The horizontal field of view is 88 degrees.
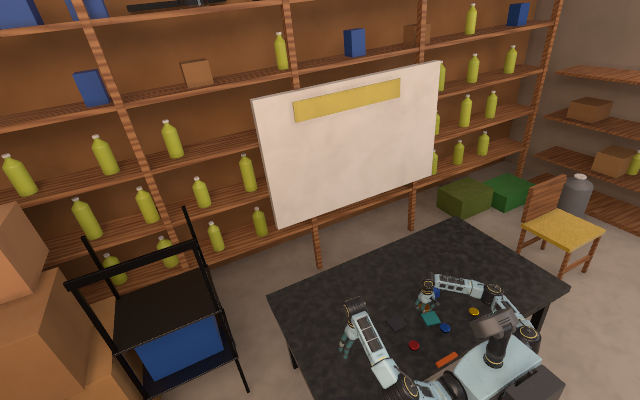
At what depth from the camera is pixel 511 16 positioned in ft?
11.245

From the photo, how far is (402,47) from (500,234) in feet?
7.464

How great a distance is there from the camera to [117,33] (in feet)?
8.021

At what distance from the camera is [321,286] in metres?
2.287

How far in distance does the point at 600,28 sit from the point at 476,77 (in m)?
1.522

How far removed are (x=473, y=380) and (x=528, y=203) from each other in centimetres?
225.2

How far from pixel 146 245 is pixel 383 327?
243.3 centimetres

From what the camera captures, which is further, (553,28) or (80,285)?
(553,28)

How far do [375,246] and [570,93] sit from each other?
304.2 centimetres

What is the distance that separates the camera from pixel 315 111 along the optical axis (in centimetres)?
263.6

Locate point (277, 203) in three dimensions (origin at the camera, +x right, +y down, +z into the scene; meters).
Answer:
(-0.364, 0.030, 2.867)

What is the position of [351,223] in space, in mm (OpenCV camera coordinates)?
(392, 293, 4163)

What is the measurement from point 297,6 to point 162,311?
8.631ft

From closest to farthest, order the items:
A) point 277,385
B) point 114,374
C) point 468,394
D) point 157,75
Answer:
point 468,394
point 114,374
point 277,385
point 157,75

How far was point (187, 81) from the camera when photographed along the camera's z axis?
7.520 feet

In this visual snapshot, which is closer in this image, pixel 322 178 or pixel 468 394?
pixel 468 394

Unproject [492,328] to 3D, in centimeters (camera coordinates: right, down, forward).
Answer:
(59.2, 44.1, 114.8)

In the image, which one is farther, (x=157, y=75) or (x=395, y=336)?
(x=157, y=75)

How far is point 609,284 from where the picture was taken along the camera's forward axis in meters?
2.983

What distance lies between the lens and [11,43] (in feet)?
7.295

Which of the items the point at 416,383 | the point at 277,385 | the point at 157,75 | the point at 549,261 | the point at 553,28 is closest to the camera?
the point at 416,383

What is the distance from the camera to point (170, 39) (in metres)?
2.603

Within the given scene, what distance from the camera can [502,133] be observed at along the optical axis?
192.03 inches
